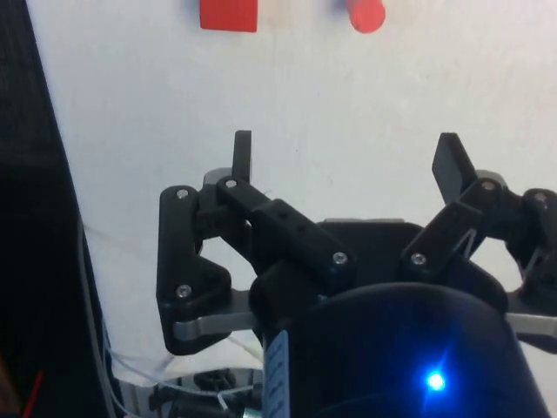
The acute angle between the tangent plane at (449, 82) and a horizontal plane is 0 degrees.
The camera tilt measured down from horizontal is 50 degrees.
